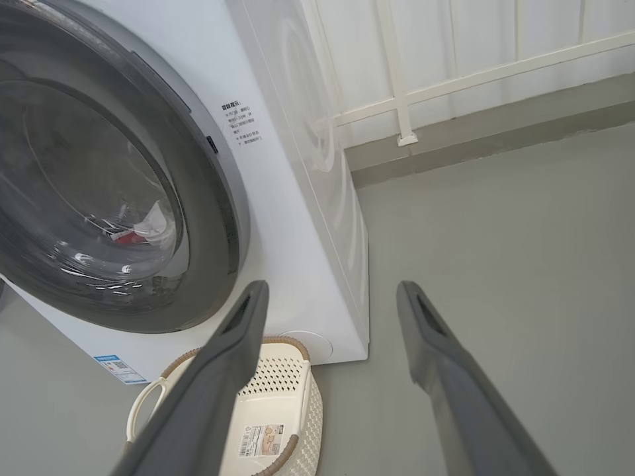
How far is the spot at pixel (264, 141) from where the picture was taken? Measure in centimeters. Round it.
Approximately 39 centimeters.
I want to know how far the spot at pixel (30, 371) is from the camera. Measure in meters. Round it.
Approximately 1.00 meters.
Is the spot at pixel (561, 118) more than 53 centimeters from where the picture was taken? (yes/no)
Yes.
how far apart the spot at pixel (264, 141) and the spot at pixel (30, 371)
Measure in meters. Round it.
Approximately 1.21 meters.
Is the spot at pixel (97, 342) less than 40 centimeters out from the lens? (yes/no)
No.
